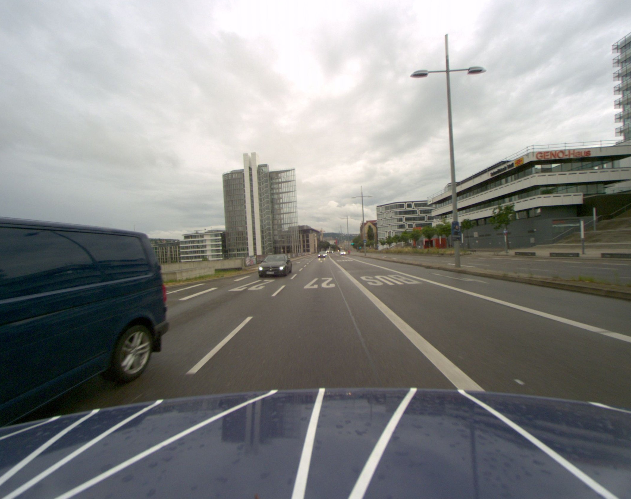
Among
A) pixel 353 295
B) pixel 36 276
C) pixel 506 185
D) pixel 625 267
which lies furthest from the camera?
pixel 506 185

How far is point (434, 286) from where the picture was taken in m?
11.1

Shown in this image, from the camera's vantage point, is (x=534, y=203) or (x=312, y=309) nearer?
(x=312, y=309)

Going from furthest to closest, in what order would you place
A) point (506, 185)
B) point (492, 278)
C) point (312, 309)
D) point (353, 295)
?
1. point (506, 185)
2. point (492, 278)
3. point (353, 295)
4. point (312, 309)

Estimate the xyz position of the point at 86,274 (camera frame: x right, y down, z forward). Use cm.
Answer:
(-246, 27, 299)

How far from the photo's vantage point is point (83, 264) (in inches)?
117

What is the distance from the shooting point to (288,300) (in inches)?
361

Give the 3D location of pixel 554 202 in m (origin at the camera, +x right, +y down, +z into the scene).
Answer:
(43.41, -8.51, 47.98)

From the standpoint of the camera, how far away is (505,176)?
2275 inches

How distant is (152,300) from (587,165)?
248ft

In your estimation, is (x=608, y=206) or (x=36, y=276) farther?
(x=608, y=206)

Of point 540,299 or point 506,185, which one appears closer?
point 540,299

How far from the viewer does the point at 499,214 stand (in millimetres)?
52565

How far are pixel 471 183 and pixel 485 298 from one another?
70.2 m

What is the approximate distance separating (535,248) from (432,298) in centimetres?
5112

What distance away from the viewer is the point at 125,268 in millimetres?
3544

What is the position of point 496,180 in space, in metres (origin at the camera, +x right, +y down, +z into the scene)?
(40.91, -15.42, 60.18)

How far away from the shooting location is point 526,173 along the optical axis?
51.2 metres

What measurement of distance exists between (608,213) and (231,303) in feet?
212

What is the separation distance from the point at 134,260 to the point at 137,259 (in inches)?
2.8

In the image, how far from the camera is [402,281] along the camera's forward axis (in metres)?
13.3

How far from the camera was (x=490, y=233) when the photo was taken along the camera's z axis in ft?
216

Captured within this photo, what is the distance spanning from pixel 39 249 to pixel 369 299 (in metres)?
7.92
